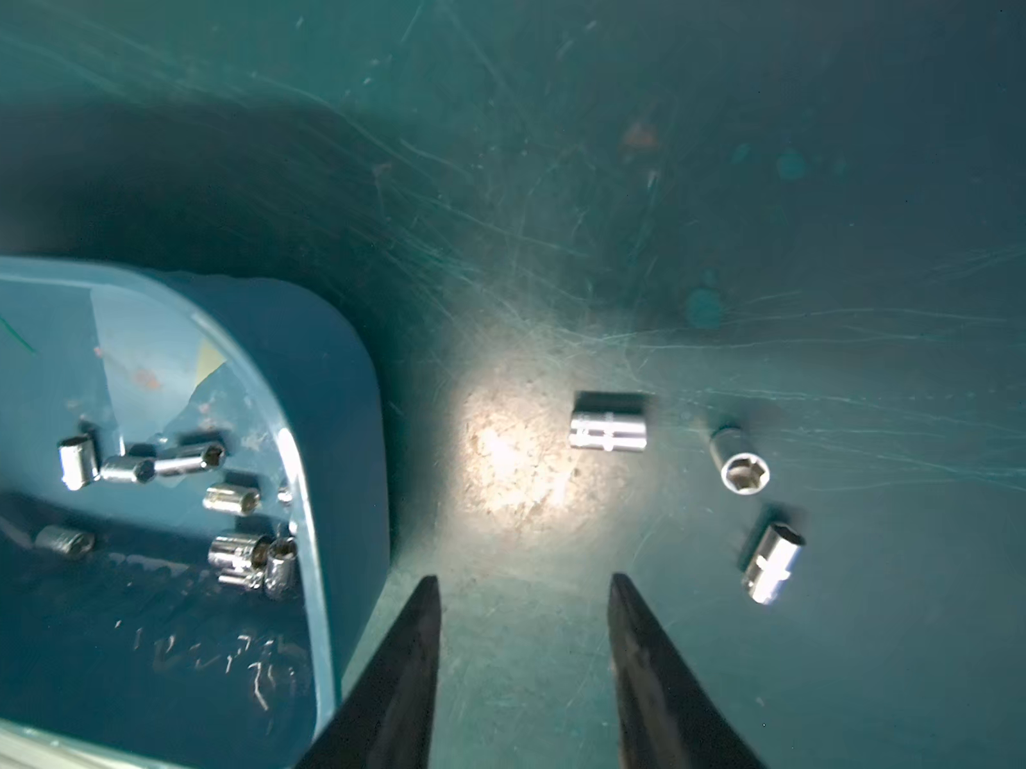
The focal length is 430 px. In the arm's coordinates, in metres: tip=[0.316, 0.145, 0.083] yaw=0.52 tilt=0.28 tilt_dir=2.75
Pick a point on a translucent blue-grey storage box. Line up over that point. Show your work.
Translucent blue-grey storage box: at (110, 650)
Going straight down, the gripper lands at: (558, 465)
Offset right in the picture ≈ -0.187 m
Offset up in the picture ≈ -0.082 m
Picture right, in the arm's axes = (cos(yaw), sin(yaw)) = (cos(0.52), sin(0.52)) = (0.868, 0.497)
Picture up, in the arm's axes = (-sin(yaw), cos(yaw)) = (-0.497, 0.868)
Move = offset right × picture right + offset up × picture up = -0.187 × (0.868, 0.497) + (-0.082) × (-0.497, 0.868) = (-0.122, -0.164) m
New position = tip + move = (0.316, 0.145) + (-0.122, -0.164) = (0.194, -0.019) m
Distance to move = √((-0.122)² + (-0.164)²) = 0.204 m
Lined up before the move (within 0.02 m)? 0.204 ≥ 0.02, so no
